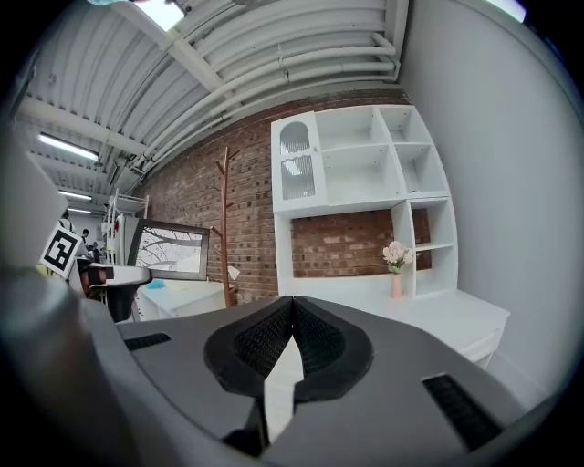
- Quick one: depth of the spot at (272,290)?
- 41.6 in
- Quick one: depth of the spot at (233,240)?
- 47.3 in
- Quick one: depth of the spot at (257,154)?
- 47.7 in
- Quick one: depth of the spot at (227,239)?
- 48.1 in
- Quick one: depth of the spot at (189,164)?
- 60.8 in
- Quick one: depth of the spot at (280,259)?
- 30.1 in
